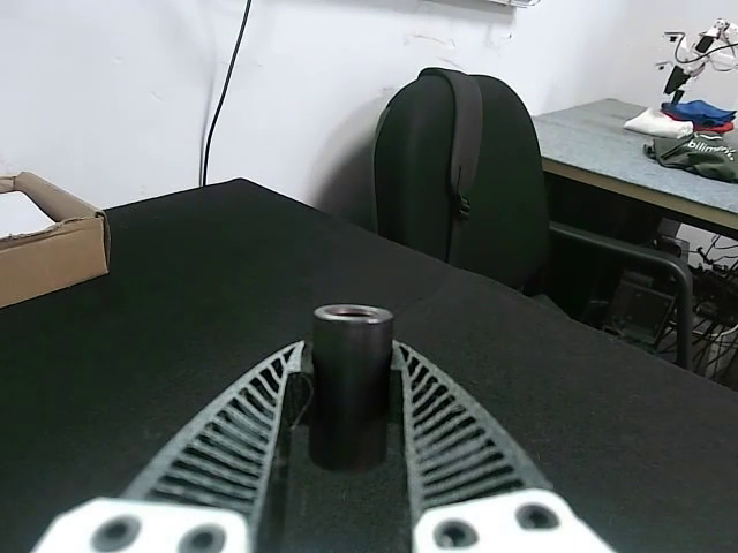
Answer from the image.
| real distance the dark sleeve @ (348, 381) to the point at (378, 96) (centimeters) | 87 |
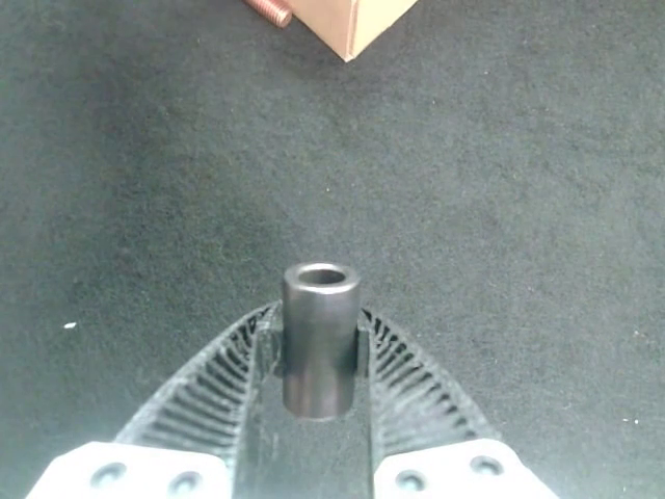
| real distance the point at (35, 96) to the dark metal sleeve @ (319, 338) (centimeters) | 18 |
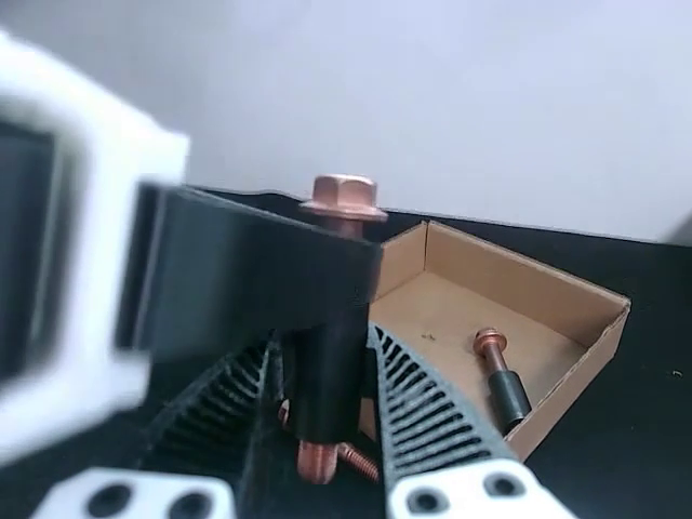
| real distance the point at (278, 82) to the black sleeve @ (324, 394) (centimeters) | 43 |
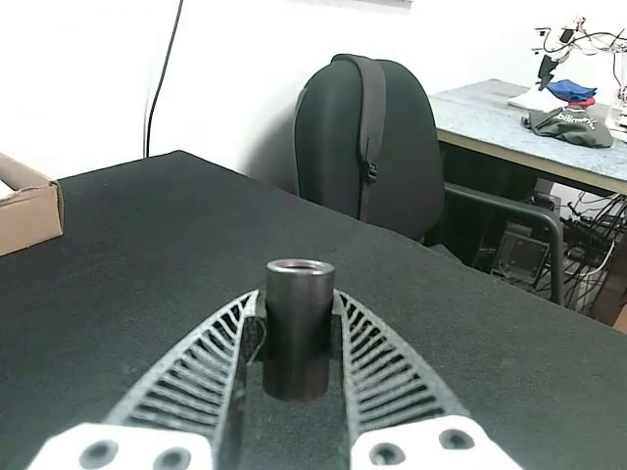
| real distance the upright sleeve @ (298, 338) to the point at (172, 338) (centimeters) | 21 |
